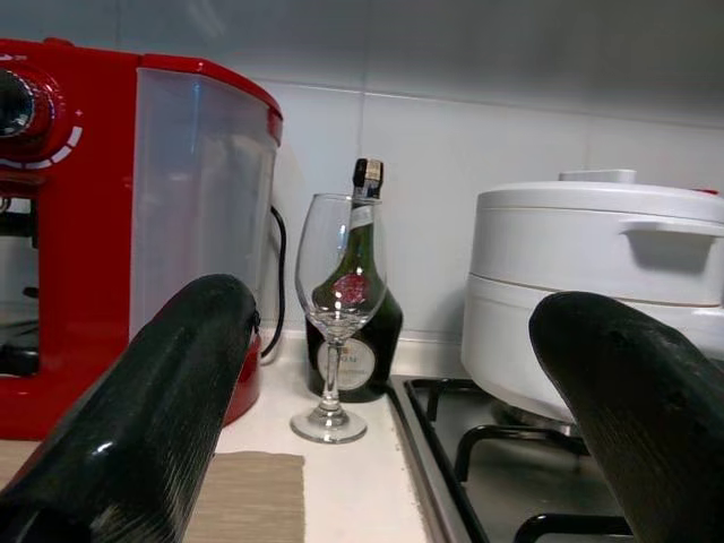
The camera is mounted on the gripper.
Next: the spot at column 531, row 329 or the spot at column 278, row 458, which is closer to the camera? Answer in a sentence.

Checking the spot at column 531, row 329 against the spot at column 278, row 458, the one with less depth is the spot at column 531, row 329.

Give me the range from the camera to the spot at column 627, row 216. I need it in cm. Answer in a sentence.

The distance from the camera to the spot at column 627, row 216 is 29.9 cm.

Find the distance between the spot at column 586, row 98 and the camera. I need it in cm. Answer in a sentence.

In camera coordinates, the spot at column 586, row 98 has a depth of 53.0 cm.

Farther one, the spot at column 345, row 317 or the spot at column 175, row 96? Answer in a sentence.

Between the spot at column 345, row 317 and the spot at column 175, row 96, the object deeper in the scene is the spot at column 345, row 317.

So how far away from us is the spot at column 572, row 456 in this picture (cm)? Answer in a sentence.

Along the camera's viewing axis, the spot at column 572, row 456 is 33.4 cm out.

How far are the spot at column 627, row 216 and the spot at column 175, row 96 from each other (cm)? Answer in a sentence.

As the crow flies, the spot at column 627, row 216 to the spot at column 175, row 96 is 31.2 cm.

